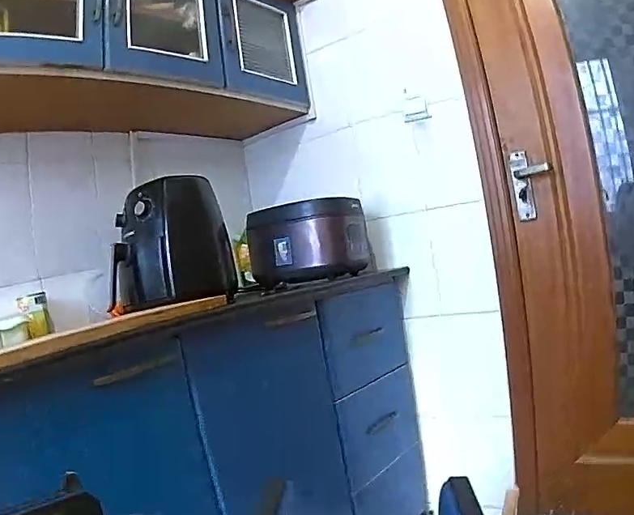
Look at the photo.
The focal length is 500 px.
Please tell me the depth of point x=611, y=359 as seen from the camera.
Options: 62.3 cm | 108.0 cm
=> 108.0 cm
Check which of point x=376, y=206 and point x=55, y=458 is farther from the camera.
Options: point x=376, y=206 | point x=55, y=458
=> point x=376, y=206
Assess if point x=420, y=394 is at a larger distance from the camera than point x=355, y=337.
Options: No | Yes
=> Yes
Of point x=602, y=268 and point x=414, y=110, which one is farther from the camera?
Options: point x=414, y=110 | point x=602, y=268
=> point x=414, y=110
